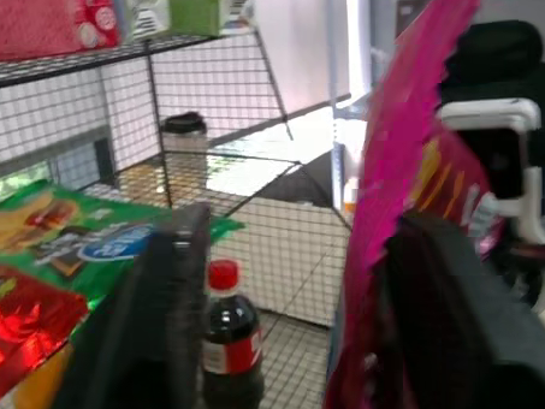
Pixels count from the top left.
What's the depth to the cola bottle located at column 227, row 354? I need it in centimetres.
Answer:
That's 41.1 cm.
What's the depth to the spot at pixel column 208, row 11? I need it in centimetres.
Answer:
That's 41.0 cm.
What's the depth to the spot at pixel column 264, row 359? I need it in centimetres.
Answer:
That's 51.9 cm.
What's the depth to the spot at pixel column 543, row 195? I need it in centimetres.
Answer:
That's 23.9 cm.
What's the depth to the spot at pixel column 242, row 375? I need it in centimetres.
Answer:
That's 42.6 cm.
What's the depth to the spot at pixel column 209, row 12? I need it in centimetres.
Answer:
That's 41.1 cm.
